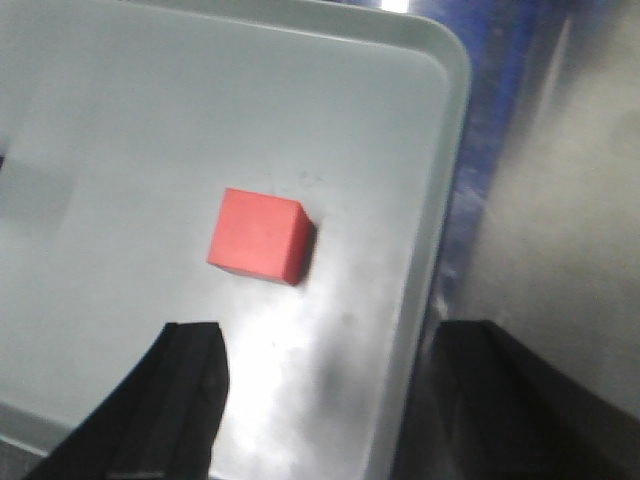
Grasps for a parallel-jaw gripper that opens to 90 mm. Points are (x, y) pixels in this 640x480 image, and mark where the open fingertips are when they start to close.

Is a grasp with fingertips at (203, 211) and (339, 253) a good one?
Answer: Yes

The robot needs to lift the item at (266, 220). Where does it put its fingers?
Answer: [[210, 232], [325, 256]]

